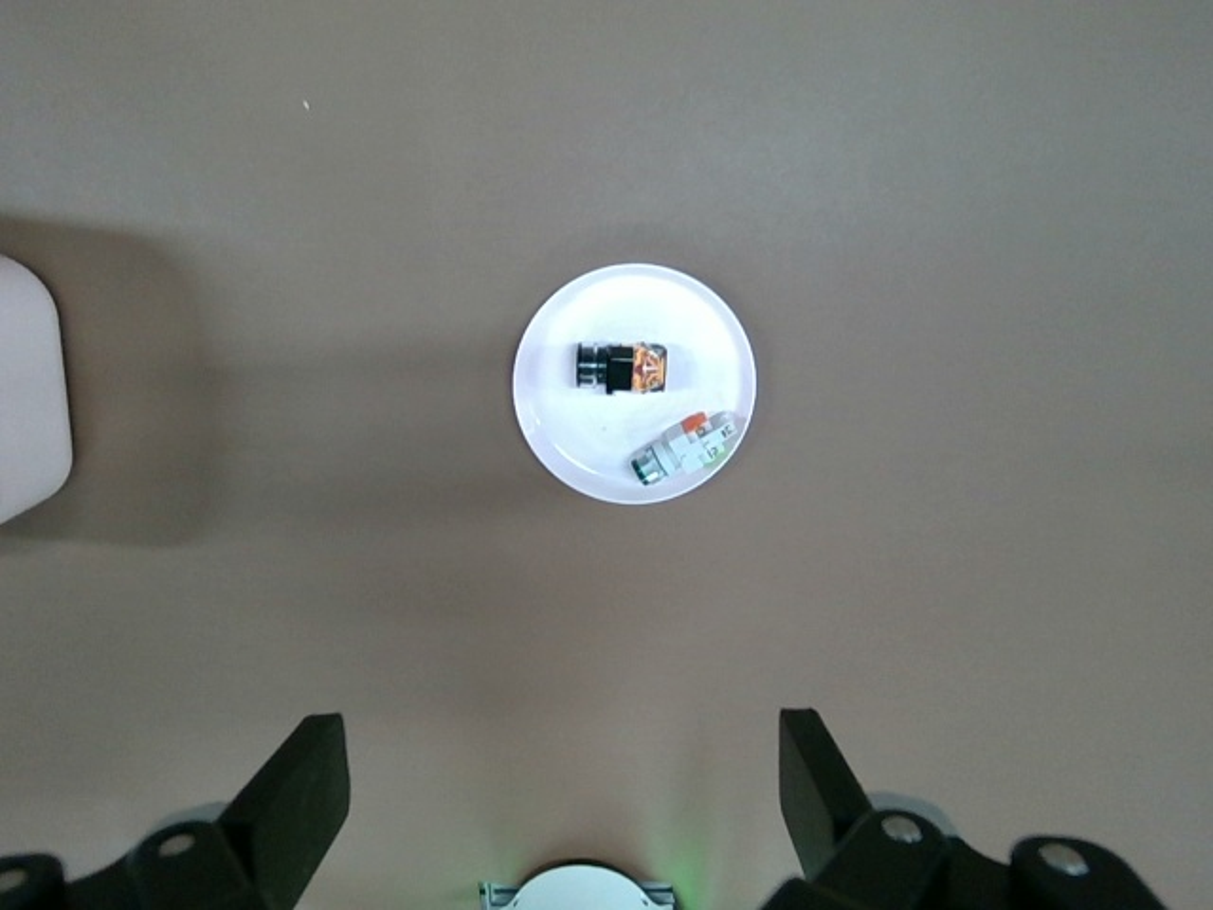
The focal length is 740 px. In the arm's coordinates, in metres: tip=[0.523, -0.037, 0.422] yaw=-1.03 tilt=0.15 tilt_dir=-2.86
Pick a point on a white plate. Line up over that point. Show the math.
White plate: at (597, 433)
Where the gripper would land: (613, 393)
Error right in the picture ~ -0.012 m
Error up in the picture ~ -0.031 m
Picture right, in the arm's axes = (cos(yaw), sin(yaw)) = (cos(-1.03), sin(-1.03)) = (0.515, -0.857)
Picture up, in the arm's axes = (-sin(yaw), cos(yaw)) = (0.857, 0.515)
Move = error right * picture right + error up * picture up = -0.012 * (0.515, -0.857) + (-0.031) * (0.857, 0.515) = (-0.033, -0.006) m
New position = tip + move = (0.523, -0.037) + (-0.033, -0.006) = (0.490, -0.043) m
Length of the move = sqrt((-0.033)**2 + (-0.006)**2) = 0.034 m
Lined up already (within 0.02 m)? 0.034 >= 0.02, so no
